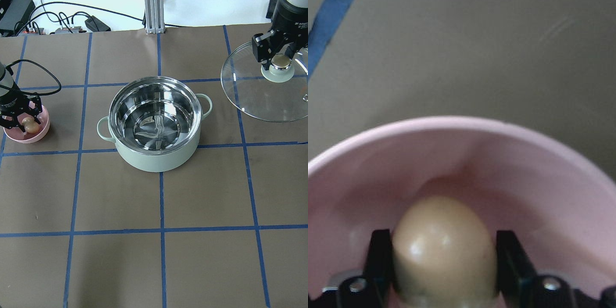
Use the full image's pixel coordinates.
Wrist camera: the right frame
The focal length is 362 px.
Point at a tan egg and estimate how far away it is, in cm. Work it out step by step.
Location: (444, 249)
Opposite edges: (394, 253), (496, 251)
Size in pixels = √((496 − 394)² + (253 − 251)²) = 102 px
Physical size ≈ 3.9 cm
Depth = focal length × physical size ÷ size in pixels = 362 × 3.9 ÷ 102 = 13.8 cm
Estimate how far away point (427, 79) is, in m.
0.151
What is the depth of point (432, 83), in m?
0.151
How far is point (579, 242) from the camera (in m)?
0.132
